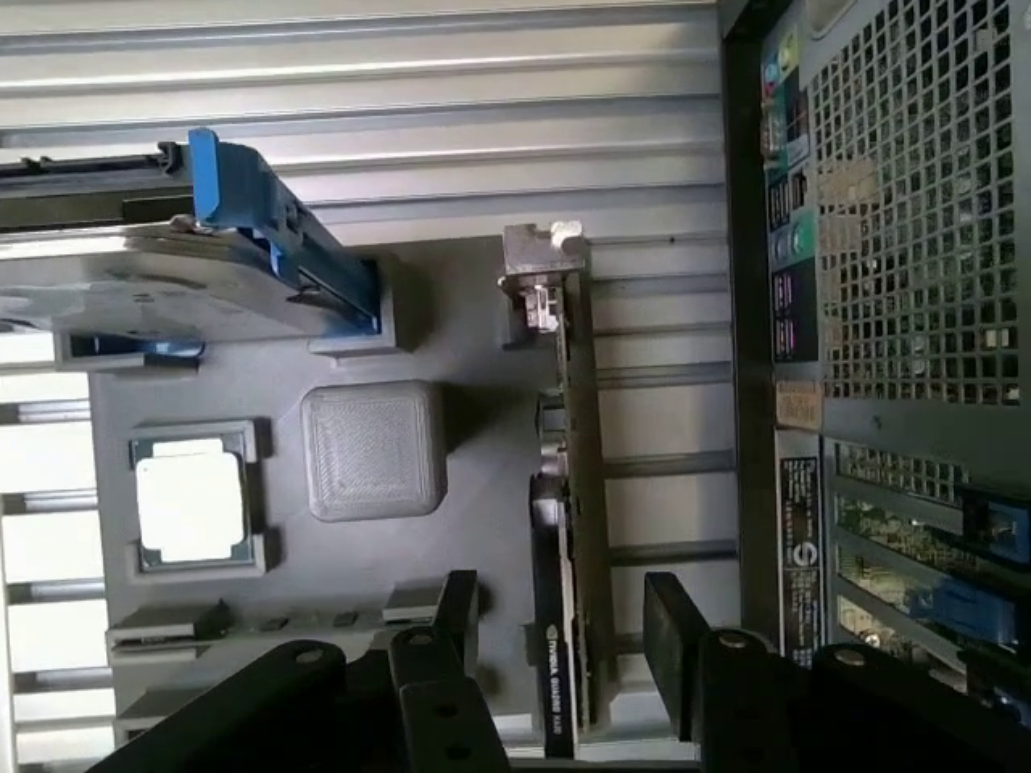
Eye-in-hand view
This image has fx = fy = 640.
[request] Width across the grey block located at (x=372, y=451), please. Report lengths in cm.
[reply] 3 cm.
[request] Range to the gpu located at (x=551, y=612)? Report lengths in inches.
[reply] 8 in.
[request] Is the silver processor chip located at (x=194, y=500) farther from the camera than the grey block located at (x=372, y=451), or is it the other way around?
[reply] The silver processor chip.
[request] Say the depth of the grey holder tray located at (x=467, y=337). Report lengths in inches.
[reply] 11 in.
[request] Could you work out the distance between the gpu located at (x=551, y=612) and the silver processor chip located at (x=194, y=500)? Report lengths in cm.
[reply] 15 cm.
